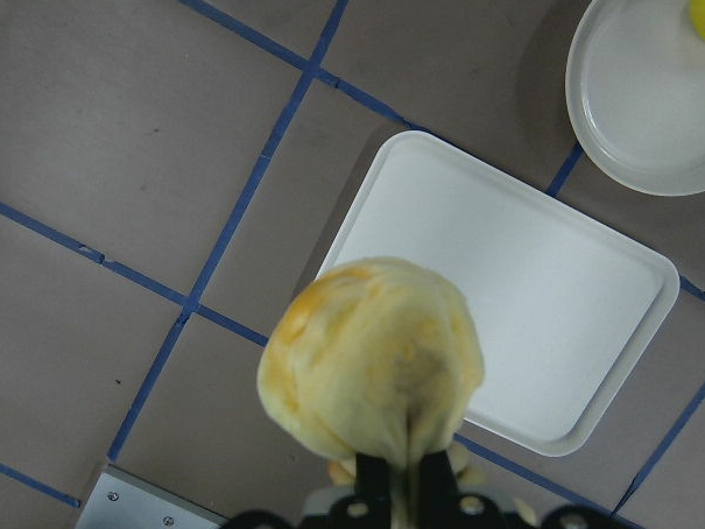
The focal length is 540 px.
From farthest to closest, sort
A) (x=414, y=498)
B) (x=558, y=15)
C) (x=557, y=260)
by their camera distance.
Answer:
(x=557, y=260) > (x=558, y=15) > (x=414, y=498)

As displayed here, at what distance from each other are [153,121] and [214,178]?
0.070 metres

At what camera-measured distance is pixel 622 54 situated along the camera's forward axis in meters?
0.454

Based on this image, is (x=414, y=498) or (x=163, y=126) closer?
(x=414, y=498)

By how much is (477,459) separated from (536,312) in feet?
0.528

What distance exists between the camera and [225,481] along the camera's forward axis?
0.545 meters

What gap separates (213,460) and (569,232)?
406mm

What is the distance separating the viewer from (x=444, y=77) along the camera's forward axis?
46.4cm

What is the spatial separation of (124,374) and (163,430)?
68mm

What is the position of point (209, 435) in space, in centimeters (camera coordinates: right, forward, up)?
(-14.1, 53.5, -16.8)

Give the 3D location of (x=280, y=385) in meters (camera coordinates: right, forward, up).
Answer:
(-0.021, 0.158, -0.035)

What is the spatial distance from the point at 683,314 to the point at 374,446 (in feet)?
1.564

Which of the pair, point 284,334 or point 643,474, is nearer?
point 284,334

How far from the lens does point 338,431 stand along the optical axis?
147 mm

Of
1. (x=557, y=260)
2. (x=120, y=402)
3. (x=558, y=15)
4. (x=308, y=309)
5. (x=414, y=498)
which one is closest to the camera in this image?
(x=414, y=498)

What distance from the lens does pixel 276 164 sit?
48.0 cm

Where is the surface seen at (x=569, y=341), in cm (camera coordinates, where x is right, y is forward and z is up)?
(20.6, 51.3, -7.4)

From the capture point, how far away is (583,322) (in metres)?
0.509

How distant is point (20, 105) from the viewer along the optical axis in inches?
18.48

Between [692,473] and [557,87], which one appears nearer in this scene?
[557,87]

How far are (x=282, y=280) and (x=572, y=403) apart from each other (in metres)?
0.306

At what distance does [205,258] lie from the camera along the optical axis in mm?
497

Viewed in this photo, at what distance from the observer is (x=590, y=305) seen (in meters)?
0.505
